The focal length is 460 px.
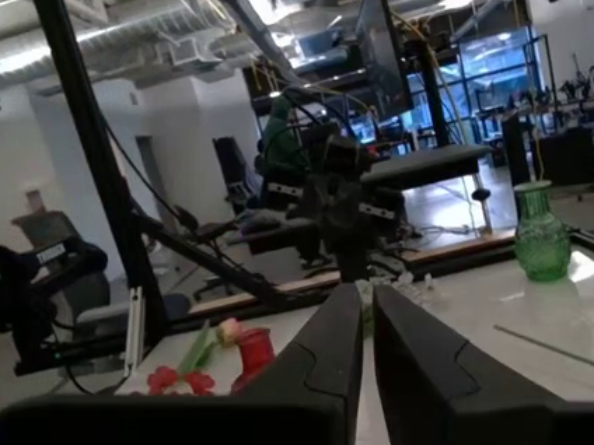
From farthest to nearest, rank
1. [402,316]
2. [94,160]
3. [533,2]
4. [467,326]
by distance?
[533,2]
[94,160]
[467,326]
[402,316]

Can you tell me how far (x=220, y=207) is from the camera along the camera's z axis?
5955mm

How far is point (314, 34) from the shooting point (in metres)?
5.44

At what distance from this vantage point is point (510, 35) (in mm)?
5061

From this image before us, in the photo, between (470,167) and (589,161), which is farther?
(589,161)

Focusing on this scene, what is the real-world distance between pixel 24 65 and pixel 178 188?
2.10 meters

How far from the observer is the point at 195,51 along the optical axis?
5.46 metres

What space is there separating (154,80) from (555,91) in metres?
4.84

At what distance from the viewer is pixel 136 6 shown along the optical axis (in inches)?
175.22

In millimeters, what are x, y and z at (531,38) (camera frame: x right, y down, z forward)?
(2656, -2085, 4989)

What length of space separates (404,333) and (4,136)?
6.04 m

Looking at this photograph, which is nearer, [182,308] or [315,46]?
[182,308]

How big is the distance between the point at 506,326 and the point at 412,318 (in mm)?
510

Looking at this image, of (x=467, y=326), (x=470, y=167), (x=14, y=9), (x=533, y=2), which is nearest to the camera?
(x=467, y=326)

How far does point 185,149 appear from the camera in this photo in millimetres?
5952

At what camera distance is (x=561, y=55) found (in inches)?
195.33

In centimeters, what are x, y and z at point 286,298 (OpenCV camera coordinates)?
(-1.7, 13.2, 79.1)

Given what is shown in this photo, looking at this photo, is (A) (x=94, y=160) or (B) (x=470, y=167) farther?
(B) (x=470, y=167)

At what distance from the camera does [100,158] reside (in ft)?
2.51

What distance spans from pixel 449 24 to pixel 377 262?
530.4cm

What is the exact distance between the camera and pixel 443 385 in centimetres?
5.9

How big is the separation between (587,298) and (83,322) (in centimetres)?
175.0

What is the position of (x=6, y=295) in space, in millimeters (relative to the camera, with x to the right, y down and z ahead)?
(-509, 130, 827)
